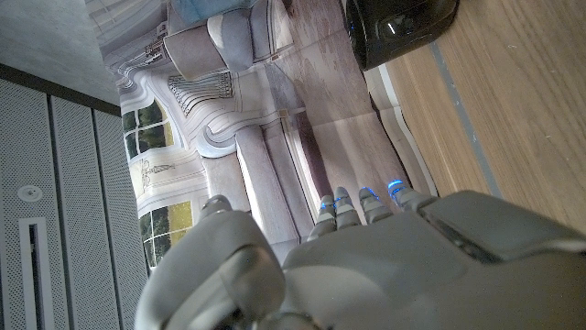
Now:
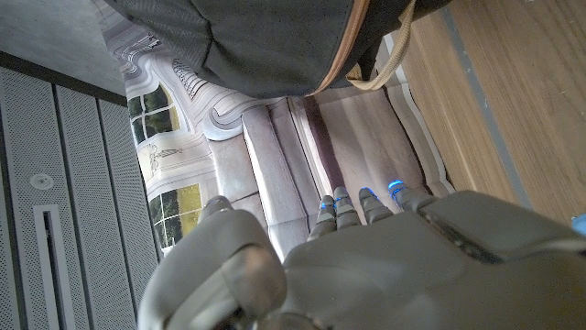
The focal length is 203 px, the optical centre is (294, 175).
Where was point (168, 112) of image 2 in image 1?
[162, 127]
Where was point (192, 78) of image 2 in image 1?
[187, 96]
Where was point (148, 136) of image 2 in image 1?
[141, 151]
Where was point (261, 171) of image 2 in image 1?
[254, 191]
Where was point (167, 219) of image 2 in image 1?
[156, 237]
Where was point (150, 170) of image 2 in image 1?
[141, 186]
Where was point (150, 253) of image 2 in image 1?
[140, 267]
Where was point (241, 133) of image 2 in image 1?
[234, 151]
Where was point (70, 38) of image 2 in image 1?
[68, 51]
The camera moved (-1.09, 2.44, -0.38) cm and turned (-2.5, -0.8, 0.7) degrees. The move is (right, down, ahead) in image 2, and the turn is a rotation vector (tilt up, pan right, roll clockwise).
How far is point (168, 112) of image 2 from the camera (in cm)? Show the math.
In image 1: (162, 127)
Lens distortion: small
Corrected for the turn = (162, 127) rotated by (2.5, 0.8, -0.7) degrees = (164, 120)
Shift in y = 120 − 112 = 8 px, too small to triangulate
Depth by eye ≈ 71.7 cm
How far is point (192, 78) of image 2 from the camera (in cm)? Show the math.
In image 1: (187, 96)
Lens distortion: small, but non-square pixels can throw off triangulation
Depth by eye ≈ 58.4 cm
